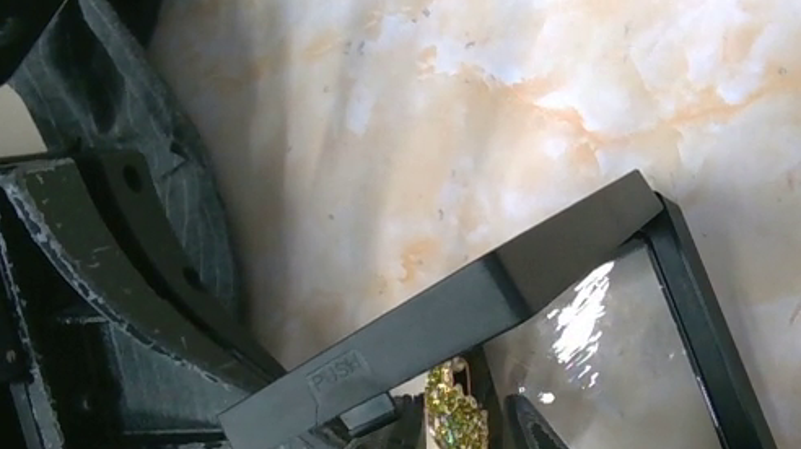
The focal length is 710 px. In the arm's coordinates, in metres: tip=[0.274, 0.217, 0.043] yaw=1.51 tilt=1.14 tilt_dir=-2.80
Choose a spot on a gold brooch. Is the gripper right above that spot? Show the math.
Gold brooch: pixel (456, 418)
Going straight down, the gripper lands at: (544, 410)
Gap right in the picture ≈ -0.016 m
Gap up in the picture ≈ -0.003 m
Picture right, in the arm's axes = (cos(yaw), sin(yaw)) = (cos(1.51), sin(1.51)) = (0.061, 0.998)
Picture up, in the arm's axes = (-sin(yaw), cos(yaw)) = (-0.998, 0.061)
Move = gap right × picture right + gap up × picture up = -0.016 × (0.061, 0.998) + (-0.003) × (-0.998, 0.061) = (0.002, -0.016) m
New position = tip + move = (0.274, 0.217) + (0.002, -0.016) = (0.276, 0.201) m
Distance to move = √(0.002² + (-0.016)²) = 0.016 m
Lined up (within 0.02 m)? 0.016 < 0.02, so yes
